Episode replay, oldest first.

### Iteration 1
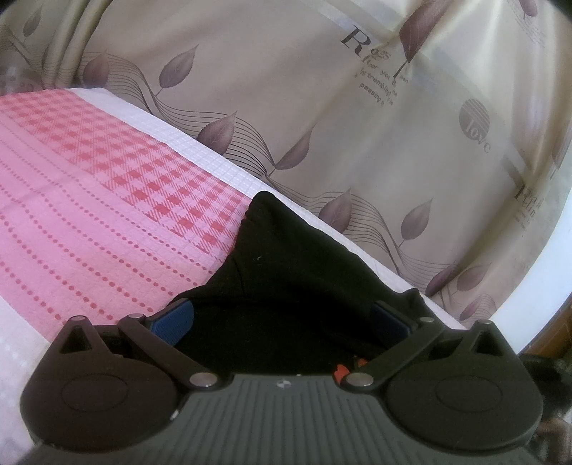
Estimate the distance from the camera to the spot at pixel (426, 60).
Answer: 32.9 centimetres

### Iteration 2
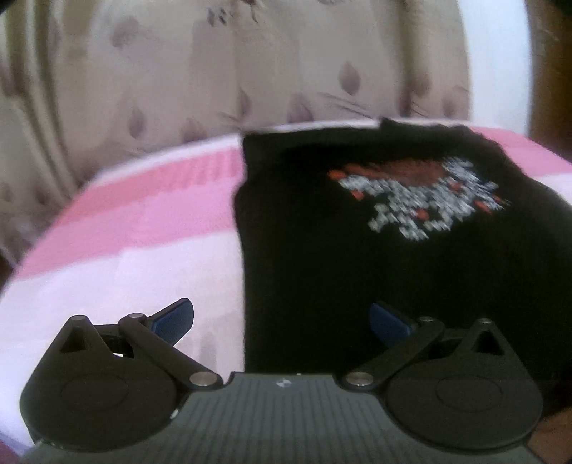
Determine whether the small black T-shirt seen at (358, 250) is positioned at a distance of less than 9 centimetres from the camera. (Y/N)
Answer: N
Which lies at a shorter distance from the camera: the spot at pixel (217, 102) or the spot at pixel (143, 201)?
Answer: the spot at pixel (143, 201)
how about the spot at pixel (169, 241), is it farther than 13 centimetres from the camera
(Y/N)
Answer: Y
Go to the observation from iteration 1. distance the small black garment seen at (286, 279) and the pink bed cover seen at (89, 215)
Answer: 15.9 centimetres
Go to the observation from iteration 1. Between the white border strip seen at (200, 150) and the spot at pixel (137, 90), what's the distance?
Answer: 20.0 centimetres
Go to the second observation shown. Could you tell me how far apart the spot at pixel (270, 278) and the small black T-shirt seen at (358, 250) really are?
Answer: 7.4 centimetres
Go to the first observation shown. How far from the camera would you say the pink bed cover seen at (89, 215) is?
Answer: 15.7 centimetres
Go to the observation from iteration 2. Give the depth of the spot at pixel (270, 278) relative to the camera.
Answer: 20.3 centimetres
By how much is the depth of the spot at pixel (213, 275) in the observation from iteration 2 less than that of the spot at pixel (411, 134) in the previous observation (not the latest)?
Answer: 17.6 centimetres
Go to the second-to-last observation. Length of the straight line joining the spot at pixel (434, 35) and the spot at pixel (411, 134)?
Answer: 18.5 centimetres
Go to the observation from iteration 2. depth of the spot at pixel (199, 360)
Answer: 15.3 centimetres
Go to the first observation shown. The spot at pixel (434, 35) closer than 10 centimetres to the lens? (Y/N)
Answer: N
